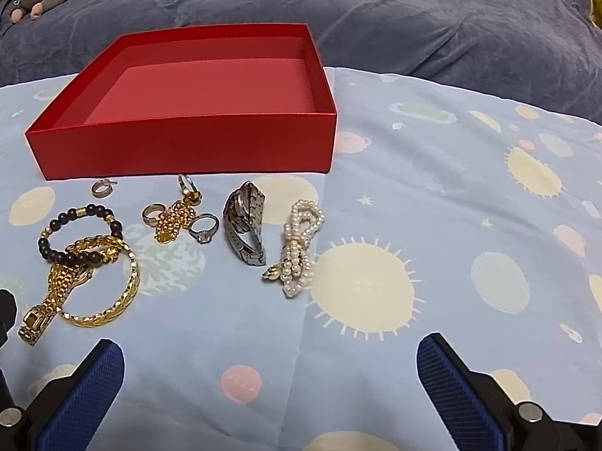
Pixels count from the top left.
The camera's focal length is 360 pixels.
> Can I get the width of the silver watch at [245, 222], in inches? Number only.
0.9
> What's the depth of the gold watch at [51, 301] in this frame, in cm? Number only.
18.6
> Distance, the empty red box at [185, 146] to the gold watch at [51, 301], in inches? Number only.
5.5
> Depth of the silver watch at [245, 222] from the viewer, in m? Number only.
0.221
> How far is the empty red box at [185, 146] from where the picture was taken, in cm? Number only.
24.7
